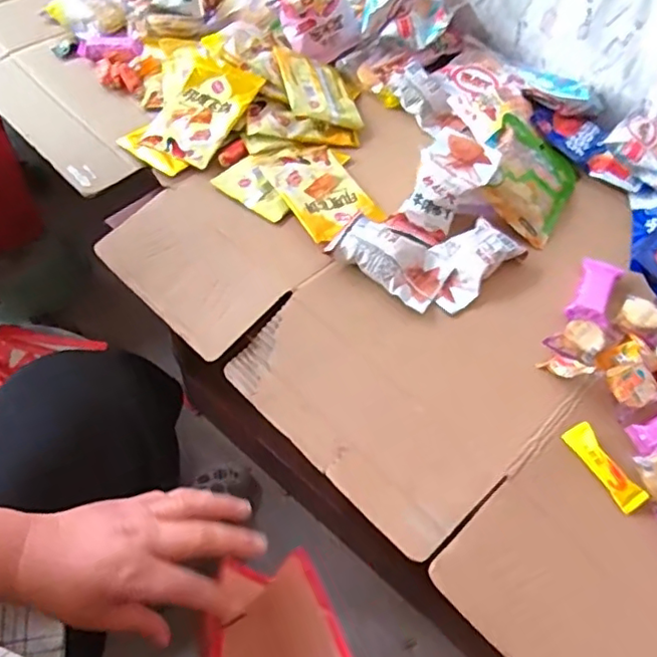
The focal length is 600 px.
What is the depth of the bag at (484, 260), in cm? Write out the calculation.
Edges: (435, 303), (509, 236)
True span ≈ 11.1 cm
Apparent span = √((509 - 435)² + (303 - 236)²) = 100 px
Depth = focal length · true span / apparent span = 600 · 11.1 / 100 = 66.6 cm
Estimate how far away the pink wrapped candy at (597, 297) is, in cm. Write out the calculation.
Edges: (602, 261), (584, 320)
True span ≈ 6.8 cm
Apparent span = √((602 - 584)² + (320 - 261)²) = 62 px
Depth = focal length · true span / apparent span = 600 · 6.8 / 62 = 65.8 cm
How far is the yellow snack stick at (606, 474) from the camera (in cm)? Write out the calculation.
Edges: (572, 426), (640, 508)
True span ≈ 9.8 cm
Apparent span = √((640 - 572)² + (508 - 426)²) = 107 px
Depth = focal length · true span / apparent span = 600 · 9.8 / 107 = 55.0 cm
